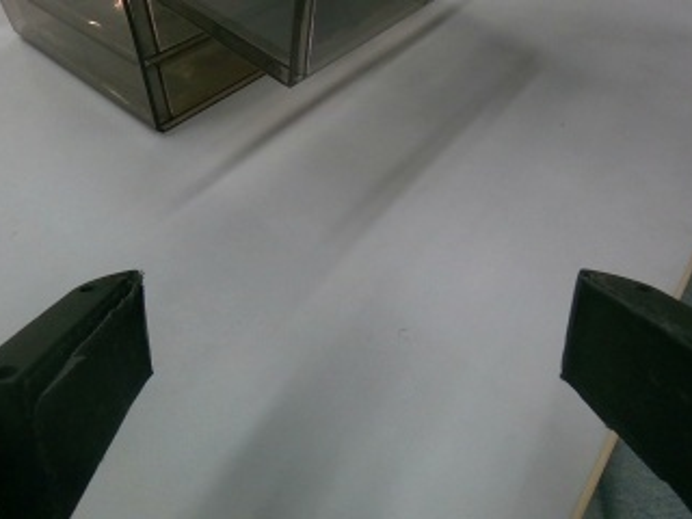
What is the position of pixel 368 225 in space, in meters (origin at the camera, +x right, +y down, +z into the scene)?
(0.009, -0.014, 0.201)

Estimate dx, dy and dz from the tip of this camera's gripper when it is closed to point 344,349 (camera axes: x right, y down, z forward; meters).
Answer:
(-0.001, 0.024, 0.053)

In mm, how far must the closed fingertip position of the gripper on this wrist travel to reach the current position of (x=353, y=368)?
57

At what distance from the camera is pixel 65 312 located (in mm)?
72

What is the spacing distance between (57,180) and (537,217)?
8.41 inches

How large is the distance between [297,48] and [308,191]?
8.0 cm

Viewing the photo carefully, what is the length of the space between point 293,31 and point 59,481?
12.2 centimetres

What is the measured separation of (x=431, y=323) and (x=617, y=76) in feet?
0.715

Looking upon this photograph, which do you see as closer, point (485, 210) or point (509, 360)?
point (509, 360)

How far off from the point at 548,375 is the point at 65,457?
15.4cm

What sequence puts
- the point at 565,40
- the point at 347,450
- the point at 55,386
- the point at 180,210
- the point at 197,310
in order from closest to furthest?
the point at 55,386 → the point at 347,450 → the point at 197,310 → the point at 180,210 → the point at 565,40

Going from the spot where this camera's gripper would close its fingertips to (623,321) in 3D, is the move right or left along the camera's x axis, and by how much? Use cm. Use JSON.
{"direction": "right", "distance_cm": 4.6}

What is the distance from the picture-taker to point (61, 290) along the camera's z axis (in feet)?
0.547

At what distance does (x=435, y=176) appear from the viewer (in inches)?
8.81

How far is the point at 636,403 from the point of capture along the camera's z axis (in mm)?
81

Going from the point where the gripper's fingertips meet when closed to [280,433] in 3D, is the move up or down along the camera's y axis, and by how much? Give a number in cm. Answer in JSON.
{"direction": "down", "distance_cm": 4.7}

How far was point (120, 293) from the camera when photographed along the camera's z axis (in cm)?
8.1

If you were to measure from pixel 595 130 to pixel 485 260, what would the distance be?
0.118 m

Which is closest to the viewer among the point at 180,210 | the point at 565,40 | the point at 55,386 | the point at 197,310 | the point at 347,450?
the point at 55,386

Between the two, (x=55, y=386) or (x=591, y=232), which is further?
(x=591, y=232)

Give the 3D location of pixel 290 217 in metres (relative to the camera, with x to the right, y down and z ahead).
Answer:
(-0.024, -0.018, 0.199)

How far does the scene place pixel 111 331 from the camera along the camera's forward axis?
76mm

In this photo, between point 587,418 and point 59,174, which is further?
point 59,174

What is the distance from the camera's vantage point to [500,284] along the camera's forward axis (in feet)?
0.628

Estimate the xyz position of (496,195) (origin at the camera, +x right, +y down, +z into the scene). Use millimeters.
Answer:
(68, -29, 221)

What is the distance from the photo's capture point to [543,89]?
0.905ft

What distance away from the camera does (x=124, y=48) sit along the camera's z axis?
7.50 inches
